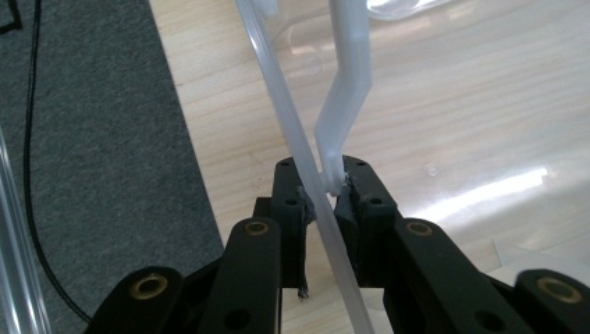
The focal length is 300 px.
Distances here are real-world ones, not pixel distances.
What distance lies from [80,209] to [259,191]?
791mm

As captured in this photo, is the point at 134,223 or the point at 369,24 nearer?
the point at 369,24

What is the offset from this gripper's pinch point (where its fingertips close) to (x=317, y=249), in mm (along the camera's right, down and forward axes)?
(3, 40, 60)

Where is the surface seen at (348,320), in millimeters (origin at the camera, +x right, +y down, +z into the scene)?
(31, 88, 172)

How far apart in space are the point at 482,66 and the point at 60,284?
3.196 feet

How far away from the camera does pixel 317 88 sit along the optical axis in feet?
0.58

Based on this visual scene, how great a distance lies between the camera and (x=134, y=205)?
0.77 meters

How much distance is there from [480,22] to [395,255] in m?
0.18

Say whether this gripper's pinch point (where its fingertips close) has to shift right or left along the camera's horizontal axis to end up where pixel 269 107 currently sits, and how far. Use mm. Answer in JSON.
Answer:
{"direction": "left", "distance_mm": 25}

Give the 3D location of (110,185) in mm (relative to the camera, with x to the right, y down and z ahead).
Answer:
(-469, 47, 763)

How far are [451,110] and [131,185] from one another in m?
0.78

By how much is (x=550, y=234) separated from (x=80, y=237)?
3.002 ft

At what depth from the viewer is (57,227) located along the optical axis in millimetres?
755

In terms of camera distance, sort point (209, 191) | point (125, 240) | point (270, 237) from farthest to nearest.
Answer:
1. point (125, 240)
2. point (209, 191)
3. point (270, 237)

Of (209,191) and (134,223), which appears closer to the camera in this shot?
(209,191)

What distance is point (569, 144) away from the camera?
18.1cm

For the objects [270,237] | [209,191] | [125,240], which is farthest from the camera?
[125,240]

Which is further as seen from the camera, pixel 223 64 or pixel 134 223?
pixel 134 223

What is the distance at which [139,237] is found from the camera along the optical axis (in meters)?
0.77

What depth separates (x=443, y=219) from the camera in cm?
17.7

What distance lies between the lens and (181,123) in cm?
77.8

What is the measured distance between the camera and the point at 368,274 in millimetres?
82

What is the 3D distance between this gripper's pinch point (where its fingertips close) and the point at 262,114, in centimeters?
7.7

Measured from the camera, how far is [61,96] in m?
0.76

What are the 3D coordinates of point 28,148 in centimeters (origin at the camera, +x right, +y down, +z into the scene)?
(-67.2, -4.8, 75.5)

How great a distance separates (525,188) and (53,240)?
95.7cm

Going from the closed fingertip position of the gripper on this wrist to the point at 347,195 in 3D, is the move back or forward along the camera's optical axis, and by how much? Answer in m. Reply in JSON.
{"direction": "back", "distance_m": 0.021}
